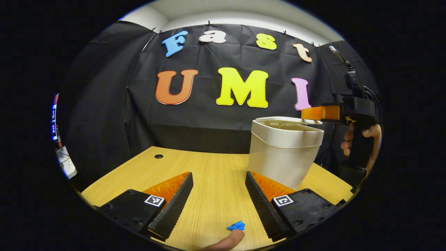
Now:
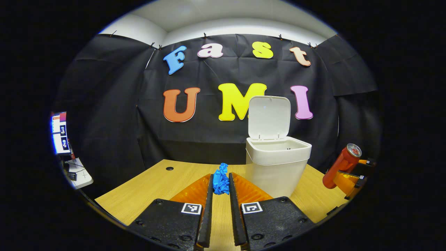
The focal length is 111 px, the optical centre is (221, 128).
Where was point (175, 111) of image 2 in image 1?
[169, 93]
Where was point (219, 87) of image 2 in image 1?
[219, 70]
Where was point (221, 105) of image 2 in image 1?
[219, 88]
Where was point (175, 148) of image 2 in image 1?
[165, 134]
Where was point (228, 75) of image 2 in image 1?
[229, 60]
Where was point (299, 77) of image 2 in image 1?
[300, 71]
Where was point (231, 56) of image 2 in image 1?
[234, 43]
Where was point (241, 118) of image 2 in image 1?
[240, 103]
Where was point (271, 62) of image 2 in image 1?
[274, 53]
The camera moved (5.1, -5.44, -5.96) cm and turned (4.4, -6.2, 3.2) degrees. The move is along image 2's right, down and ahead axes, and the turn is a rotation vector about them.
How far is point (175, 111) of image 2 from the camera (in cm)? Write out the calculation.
In image 1: (169, 93)
Lens distortion: too large to triangulate
Depth: about 78.7 cm
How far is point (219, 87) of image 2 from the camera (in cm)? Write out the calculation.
In image 1: (219, 70)
Lens distortion: too large to triangulate
Depth: about 75.9 cm
